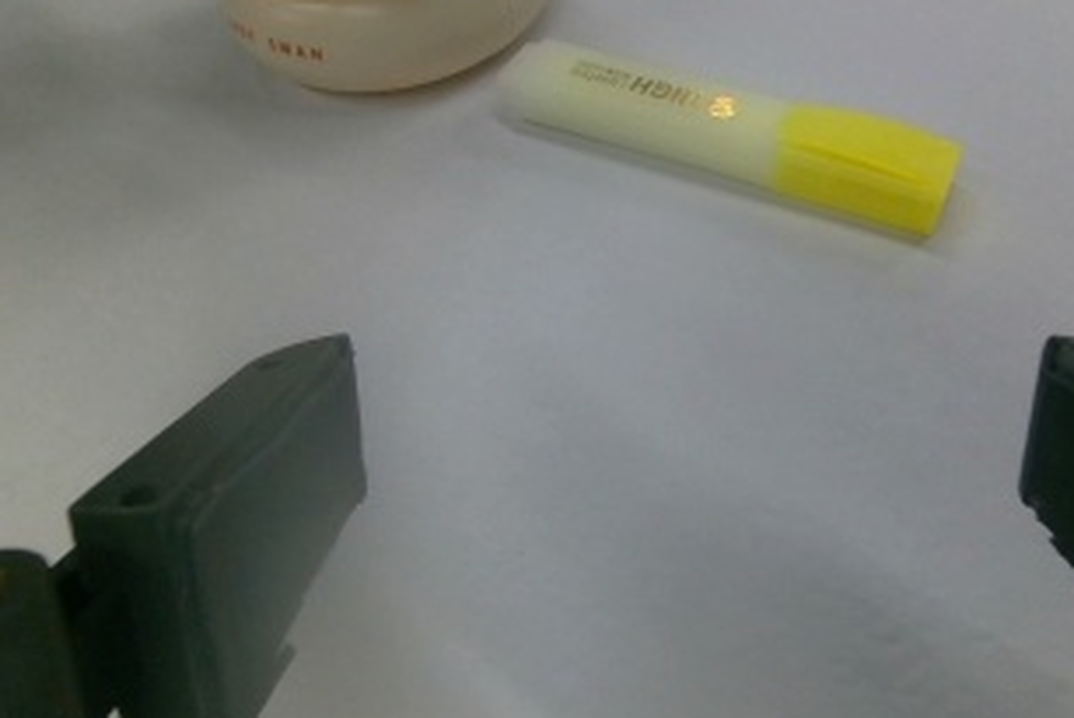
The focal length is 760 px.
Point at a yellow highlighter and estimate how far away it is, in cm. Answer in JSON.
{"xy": [739, 138], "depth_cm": 18.2}
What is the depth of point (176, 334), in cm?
17.5
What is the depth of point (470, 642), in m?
0.128
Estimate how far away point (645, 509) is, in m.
0.140
